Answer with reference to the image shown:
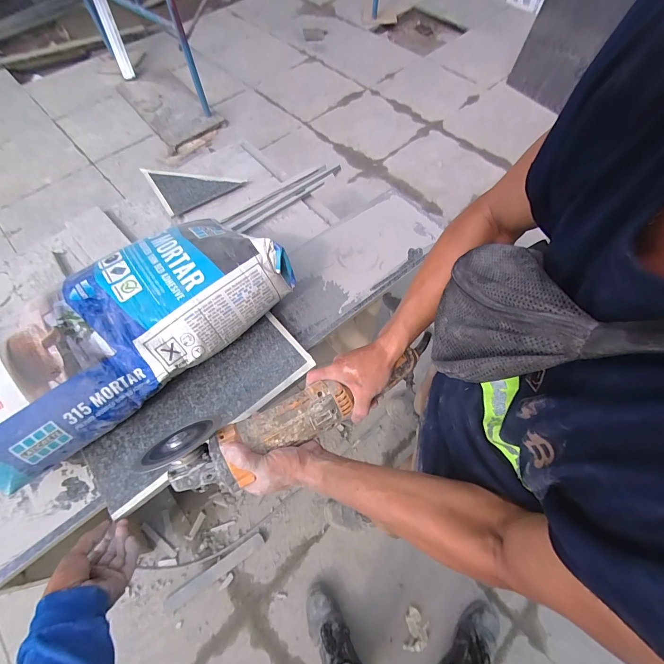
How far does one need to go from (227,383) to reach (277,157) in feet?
5.925

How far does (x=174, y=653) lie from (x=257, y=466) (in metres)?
1.048

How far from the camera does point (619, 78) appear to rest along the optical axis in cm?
21.8

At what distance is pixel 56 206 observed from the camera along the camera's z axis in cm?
180.9

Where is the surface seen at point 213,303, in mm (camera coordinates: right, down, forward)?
(-183, -44, 517)

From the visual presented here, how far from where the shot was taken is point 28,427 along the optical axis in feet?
1.414

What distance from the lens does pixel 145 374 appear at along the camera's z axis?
49.4cm

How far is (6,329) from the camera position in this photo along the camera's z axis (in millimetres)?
485

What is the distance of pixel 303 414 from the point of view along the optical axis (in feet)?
1.439

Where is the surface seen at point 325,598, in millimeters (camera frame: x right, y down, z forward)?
(-20, 796, 1005)

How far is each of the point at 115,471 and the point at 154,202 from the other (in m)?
0.636

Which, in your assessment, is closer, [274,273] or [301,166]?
[274,273]

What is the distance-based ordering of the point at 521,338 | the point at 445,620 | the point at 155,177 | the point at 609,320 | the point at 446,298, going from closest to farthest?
the point at 609,320
the point at 521,338
the point at 446,298
the point at 155,177
the point at 445,620

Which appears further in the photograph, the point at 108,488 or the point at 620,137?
the point at 108,488

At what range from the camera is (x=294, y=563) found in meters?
1.101

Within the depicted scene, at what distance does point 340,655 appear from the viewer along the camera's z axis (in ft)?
3.041

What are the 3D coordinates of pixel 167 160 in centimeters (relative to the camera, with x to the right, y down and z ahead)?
(-96.2, -100.3, 196.9)

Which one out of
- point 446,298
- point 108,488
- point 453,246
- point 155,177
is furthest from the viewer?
point 155,177

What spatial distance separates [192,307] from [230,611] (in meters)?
1.037

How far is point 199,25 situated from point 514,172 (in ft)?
8.093

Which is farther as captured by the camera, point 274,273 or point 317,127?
point 317,127

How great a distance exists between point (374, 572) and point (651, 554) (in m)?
1.171

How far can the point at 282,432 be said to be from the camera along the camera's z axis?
0.427 m
